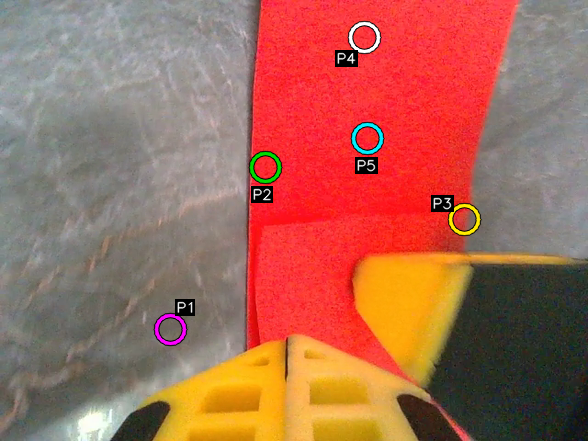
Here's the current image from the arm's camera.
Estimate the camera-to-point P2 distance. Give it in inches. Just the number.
4.1
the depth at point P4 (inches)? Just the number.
4.4
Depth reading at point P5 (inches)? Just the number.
4.6
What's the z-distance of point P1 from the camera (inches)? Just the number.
3.8
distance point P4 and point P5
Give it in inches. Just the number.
1.2
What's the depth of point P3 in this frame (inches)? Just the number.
5.9
